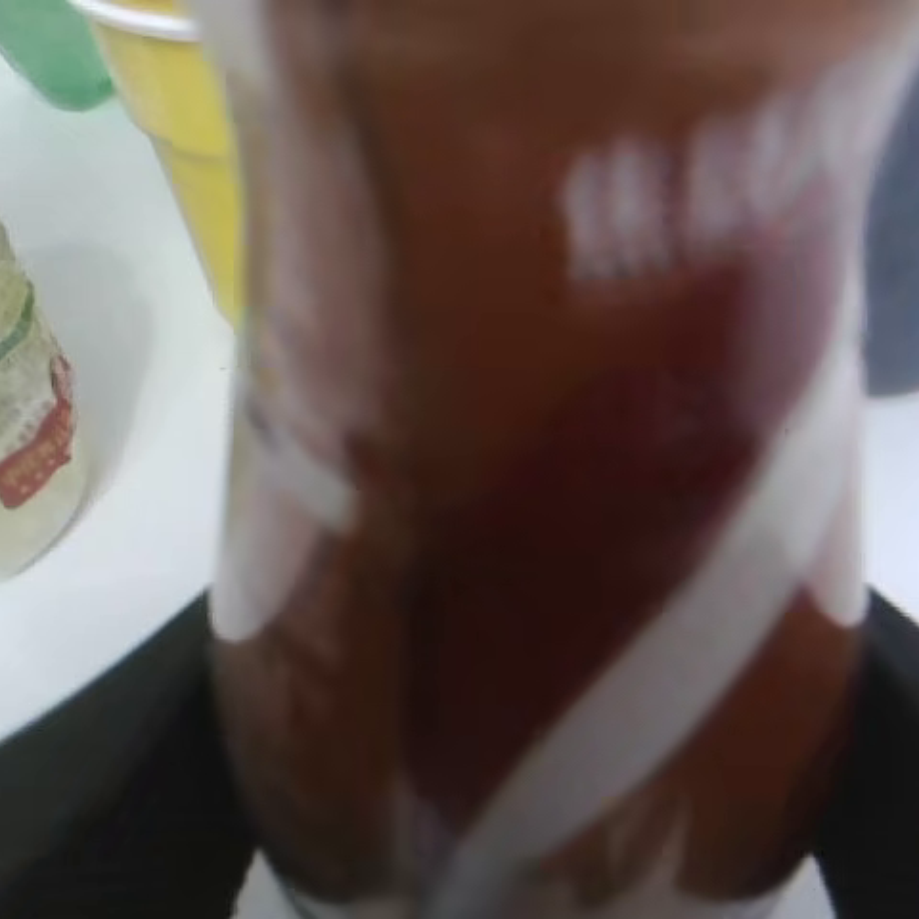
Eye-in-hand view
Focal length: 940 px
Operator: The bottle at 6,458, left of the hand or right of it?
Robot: left
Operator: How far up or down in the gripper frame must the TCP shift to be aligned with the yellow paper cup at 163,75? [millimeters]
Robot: 61 millimeters up
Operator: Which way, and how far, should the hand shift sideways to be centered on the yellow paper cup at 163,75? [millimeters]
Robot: 59 millimeters left
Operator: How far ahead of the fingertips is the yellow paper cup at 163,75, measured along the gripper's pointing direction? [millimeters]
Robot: 67 millimeters
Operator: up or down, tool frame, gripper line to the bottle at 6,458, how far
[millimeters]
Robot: 6 millimeters up
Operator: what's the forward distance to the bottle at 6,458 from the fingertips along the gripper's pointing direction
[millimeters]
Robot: 37 millimeters
